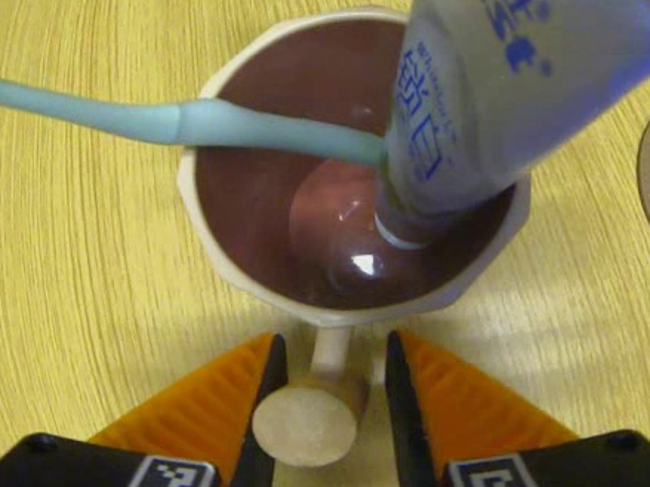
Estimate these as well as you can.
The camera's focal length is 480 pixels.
Q: How far is the surface at (x=486, y=395) from where the picture was taken?
A: About 10.6 cm from the camera.
Q: Find the distance between the surface at (x=532, y=456) and the camera.
A: Around 7.2 cm.
Q: How much distance lies between the surface at (x=196, y=83) and the surface at (x=548, y=425), point to point?
A: Best guess: 22.2 cm.
Q: The surface at (x=62, y=27) is how far from the surface at (x=76, y=350)?
A: Around 21.8 cm, point to point.
